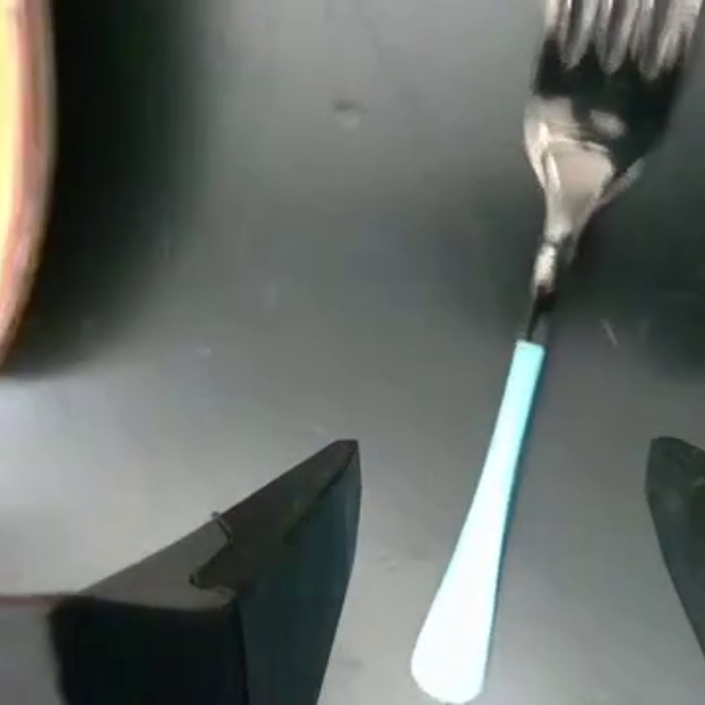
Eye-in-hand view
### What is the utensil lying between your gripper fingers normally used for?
Eating food

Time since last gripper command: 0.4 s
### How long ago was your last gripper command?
Your last gripper command was 0.4 seconds ago.

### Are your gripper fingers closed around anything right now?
No, your gripper fingers are open and not holding anything.

### How much approach distance remains between the fingertips and the blue-handled fork at [496, 441] (mm)? Format: JSON
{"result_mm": 34}

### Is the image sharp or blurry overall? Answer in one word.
Blurry

